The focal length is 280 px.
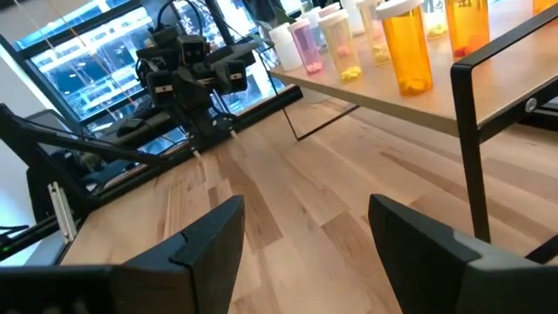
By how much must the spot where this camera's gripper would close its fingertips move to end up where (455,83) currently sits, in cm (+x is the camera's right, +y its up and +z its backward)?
(7.4, 5.5, -2.9)

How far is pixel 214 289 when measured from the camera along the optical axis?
72 mm

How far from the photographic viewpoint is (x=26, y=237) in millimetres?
693

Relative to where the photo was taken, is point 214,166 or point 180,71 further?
point 214,166

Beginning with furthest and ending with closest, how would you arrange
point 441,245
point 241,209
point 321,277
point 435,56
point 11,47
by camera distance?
point 11,47 > point 321,277 > point 435,56 > point 241,209 > point 441,245

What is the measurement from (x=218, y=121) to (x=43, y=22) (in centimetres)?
344.2

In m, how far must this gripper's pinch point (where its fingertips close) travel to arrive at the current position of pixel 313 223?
0.26

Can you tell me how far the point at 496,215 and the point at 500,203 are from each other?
16 millimetres

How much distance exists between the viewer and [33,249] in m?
0.66

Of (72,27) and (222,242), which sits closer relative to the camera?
(222,242)

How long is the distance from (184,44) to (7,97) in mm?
3167

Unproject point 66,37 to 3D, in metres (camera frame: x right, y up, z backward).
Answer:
(-2.356, 1.297, -3.023)

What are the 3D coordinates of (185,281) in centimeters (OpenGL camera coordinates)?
(-2.0, -2.4, -5.6)

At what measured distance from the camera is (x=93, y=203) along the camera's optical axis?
0.70 m

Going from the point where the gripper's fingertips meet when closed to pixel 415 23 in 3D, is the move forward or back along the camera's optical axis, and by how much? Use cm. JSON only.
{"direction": "forward", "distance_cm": 6.0}

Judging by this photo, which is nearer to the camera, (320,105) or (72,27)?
(320,105)

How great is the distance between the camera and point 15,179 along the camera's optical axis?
2.45m

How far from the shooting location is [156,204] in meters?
0.59

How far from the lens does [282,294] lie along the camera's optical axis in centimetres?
28.8

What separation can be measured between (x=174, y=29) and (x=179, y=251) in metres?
0.60

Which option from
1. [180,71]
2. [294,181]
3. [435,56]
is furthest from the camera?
[180,71]

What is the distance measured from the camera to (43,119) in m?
2.47

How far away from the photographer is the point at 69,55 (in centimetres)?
306.5

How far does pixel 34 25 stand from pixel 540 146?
13.437ft

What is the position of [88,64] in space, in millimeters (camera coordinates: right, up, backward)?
(-2218, 1061, -3166)

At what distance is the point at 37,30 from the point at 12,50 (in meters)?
0.31

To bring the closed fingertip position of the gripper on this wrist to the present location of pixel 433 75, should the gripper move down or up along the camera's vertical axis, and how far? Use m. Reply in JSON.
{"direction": "up", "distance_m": 0.081}
